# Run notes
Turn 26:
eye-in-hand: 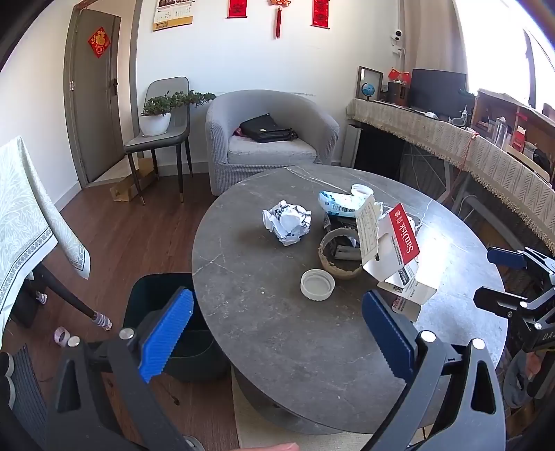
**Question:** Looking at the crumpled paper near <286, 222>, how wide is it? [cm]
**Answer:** 4.6 centimetres

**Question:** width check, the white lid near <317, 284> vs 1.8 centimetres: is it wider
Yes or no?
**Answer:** yes

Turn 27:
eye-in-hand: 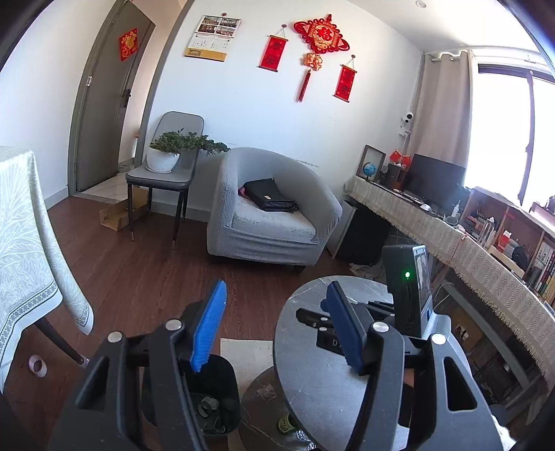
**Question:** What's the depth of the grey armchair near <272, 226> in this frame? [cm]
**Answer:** 110.5 centimetres

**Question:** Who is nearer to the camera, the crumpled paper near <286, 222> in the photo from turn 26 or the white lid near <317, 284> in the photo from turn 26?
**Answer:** the white lid

